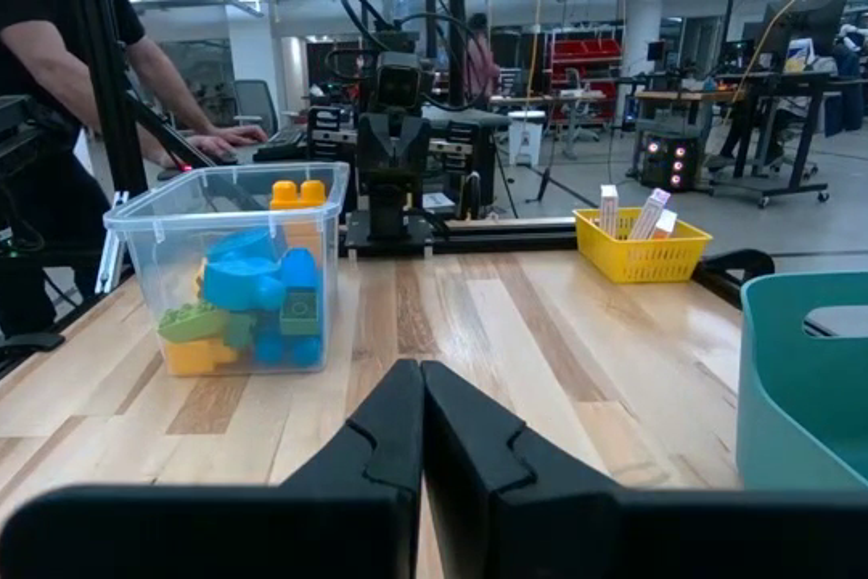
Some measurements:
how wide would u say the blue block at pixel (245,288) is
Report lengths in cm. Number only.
4.4
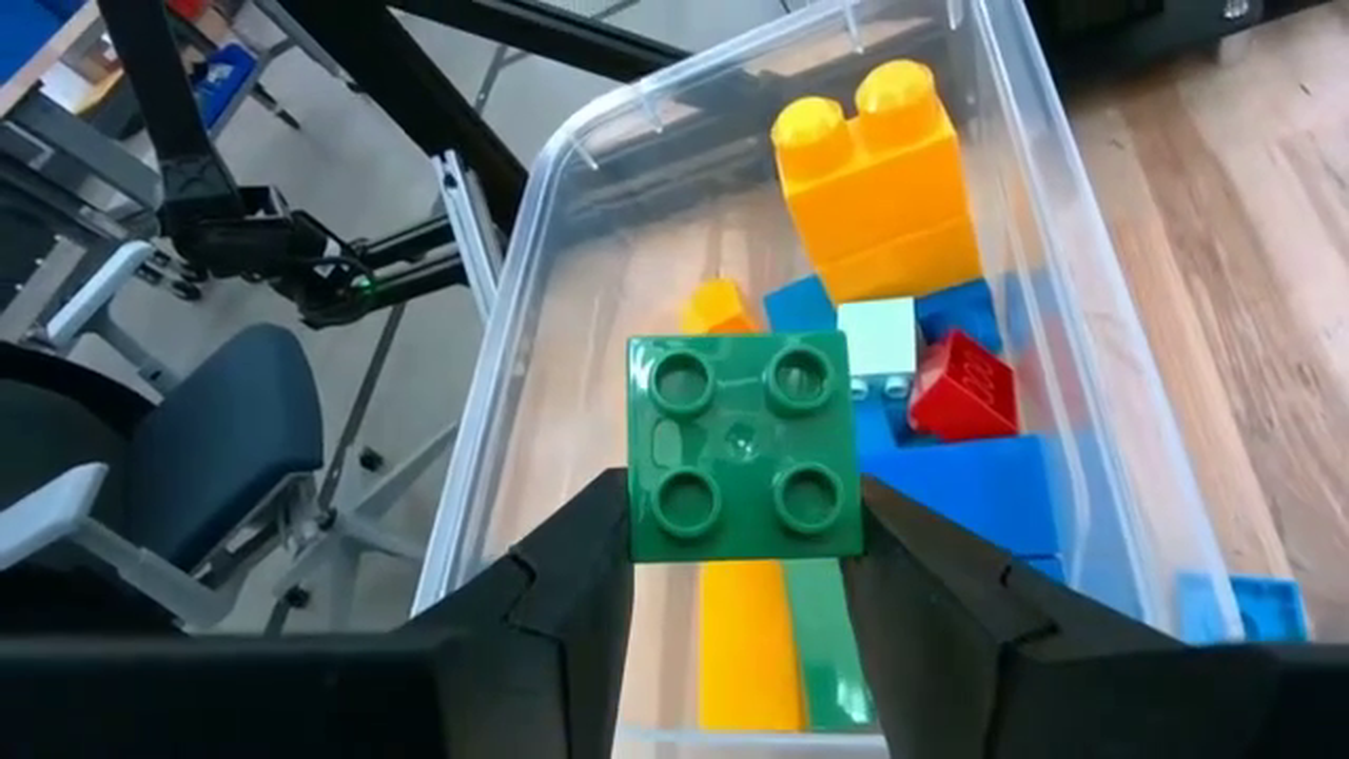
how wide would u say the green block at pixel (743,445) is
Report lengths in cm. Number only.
3.1
